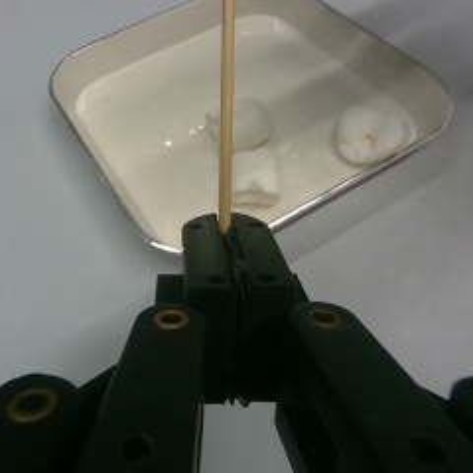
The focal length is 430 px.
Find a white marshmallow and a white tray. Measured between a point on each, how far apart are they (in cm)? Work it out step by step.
White marshmallow: at (371, 131), depth ≈ 18.3 cm
White tray: at (136, 83), depth ≈ 23.7 cm
Gap across the image ≈ 11.3 cm
Depth gap = 23.7 - 18.3 = 5.4 cm
Straight-line distance = √(gap across the image² + depth gap²) = √(11.3² + 5.4²) = 12.5 cm
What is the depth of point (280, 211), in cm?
18.2
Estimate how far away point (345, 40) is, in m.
0.220
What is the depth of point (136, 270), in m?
0.176
